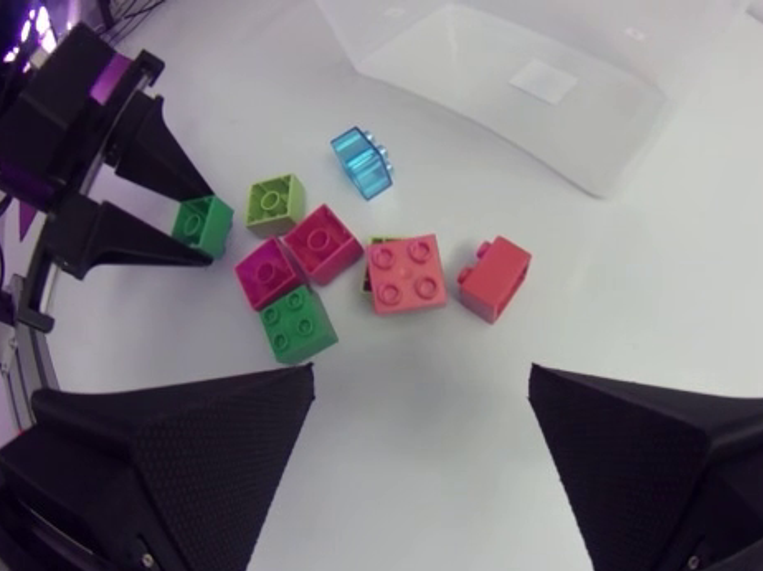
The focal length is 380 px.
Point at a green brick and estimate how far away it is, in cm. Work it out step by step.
Pixel: (296, 320)
Edge pixels: (284, 298), (310, 355)
Apparent size = √((310 − 284)² + (355 − 298)²) = 63 px
True size ≈ 3.3 cm
Depth = focal length × true size / apparent size = 380 × 3.3 / 63 = 19.9 cm
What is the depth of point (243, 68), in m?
0.311
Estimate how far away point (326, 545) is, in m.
0.161
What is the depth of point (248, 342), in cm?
20.7
